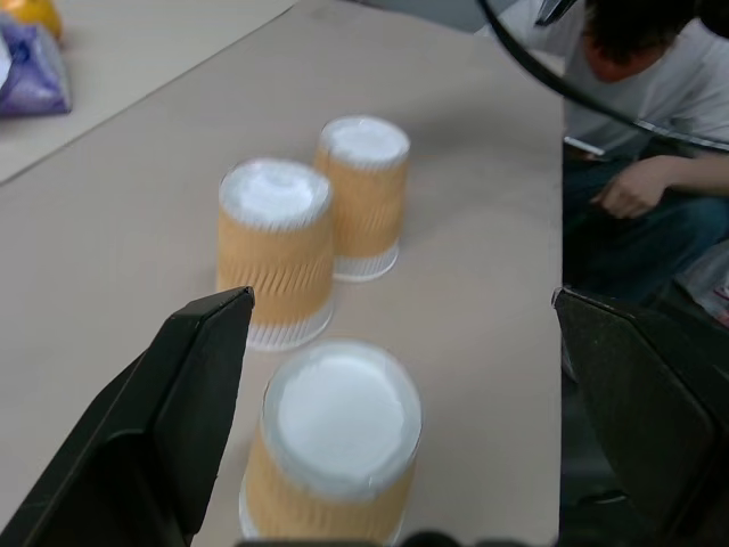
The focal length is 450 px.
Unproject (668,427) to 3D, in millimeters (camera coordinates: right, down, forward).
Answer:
(46, 23, 66)

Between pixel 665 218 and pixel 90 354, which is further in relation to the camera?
pixel 665 218

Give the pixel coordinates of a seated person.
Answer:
(644, 149)

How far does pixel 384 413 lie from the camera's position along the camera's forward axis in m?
0.15

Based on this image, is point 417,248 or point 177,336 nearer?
point 177,336

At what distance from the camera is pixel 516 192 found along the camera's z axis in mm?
404

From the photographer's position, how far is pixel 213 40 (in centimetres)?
53.5

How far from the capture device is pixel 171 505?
0.07 m

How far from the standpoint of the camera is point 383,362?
15.9 cm

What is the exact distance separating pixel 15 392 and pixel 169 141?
236mm

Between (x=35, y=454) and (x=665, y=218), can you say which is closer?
(x=35, y=454)

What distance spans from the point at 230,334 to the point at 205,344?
0.044 ft

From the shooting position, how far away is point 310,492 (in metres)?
0.13

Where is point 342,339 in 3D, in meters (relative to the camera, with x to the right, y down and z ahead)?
(-0.013, 0.038, 0.264)

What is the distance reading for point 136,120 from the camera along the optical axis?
0.40m

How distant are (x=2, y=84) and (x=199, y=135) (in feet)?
0.47

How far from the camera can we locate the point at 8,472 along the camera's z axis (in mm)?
191

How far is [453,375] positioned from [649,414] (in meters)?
0.19
